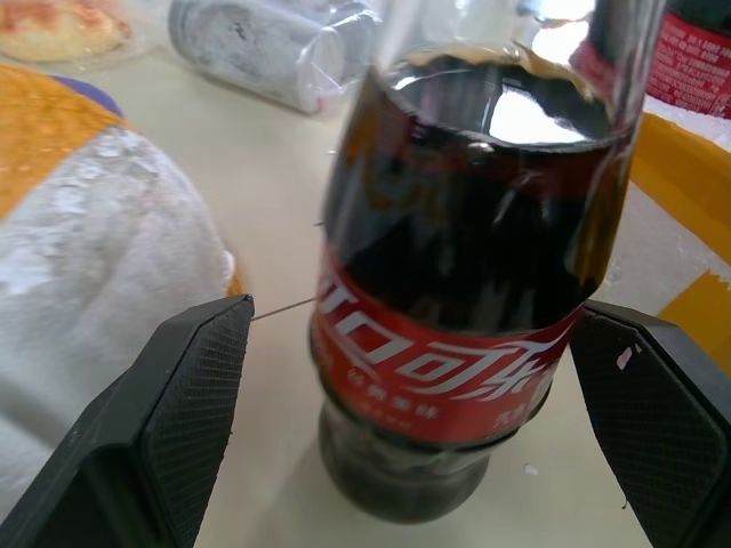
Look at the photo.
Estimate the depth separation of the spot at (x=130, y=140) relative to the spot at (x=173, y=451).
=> 4.9 cm
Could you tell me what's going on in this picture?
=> A bottle of dark drink with a red label stands on a pale surface between two black gripper jaws. Around it are a white and orange-yellow item on the left, a can-like cylinder in clear plastic behind, and another red-labelled item at the top right.
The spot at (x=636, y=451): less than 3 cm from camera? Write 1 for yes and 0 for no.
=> 0
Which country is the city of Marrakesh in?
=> Morocco
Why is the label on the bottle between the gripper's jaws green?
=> The label isn't green; it's red with white lettering.
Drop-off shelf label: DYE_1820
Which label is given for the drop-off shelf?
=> DYE_1820
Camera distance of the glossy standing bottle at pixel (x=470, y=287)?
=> 6.8 cm
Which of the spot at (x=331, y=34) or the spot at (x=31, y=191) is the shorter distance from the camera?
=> the spot at (x=31, y=191)
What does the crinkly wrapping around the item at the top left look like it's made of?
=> It looks like clear, thin plastic.
